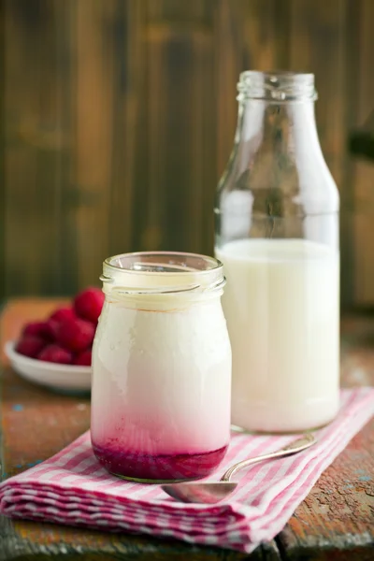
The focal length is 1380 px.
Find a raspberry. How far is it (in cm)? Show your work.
Position in the image: (76, 334)
Endpoints: (57, 334), (93, 334)
Size in the image = 93 - 57 = 36 px
Actual size ~ 2.4 cm
Depth = focal length * actual size / size in the image = 1380 * 2.4 / 36 = 92.0 cm
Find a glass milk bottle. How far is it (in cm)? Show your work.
Position in the image: (280, 259)
Endpoints: (274, 74), (285, 430)
Size in the image = sqrt((285 - 274)**2 + (430 - 74)**2) = 356 px
Actual size ~ 20.6 cm
Depth = focal length * actual size / size in the image = 1380 * 20.6 / 356 = 79.9 cm
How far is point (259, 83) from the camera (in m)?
0.79
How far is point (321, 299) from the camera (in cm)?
79.7
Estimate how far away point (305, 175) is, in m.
0.80
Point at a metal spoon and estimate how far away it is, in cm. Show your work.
Position in the image: (224, 482)
Endpoints: (178, 499), (314, 439)
Size in the image = sqrt((314 - 178)**2 + (499 - 439)**2) = 149 px
Actual size ~ 7.4 cm
Depth = focal length * actual size / size in the image = 1380 * 7.4 / 149 = 68.5 cm
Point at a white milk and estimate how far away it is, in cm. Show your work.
Position in the image: (281, 333)
Endpoints: (278, 239), (287, 430)
Size in the image = sqrt((287 - 278)**2 + (430 - 239)**2) = 191 px
Actual size ~ 11.0 cm
Depth = focal length * actual size / size in the image = 1380 * 11.0 / 191 = 79.5 cm
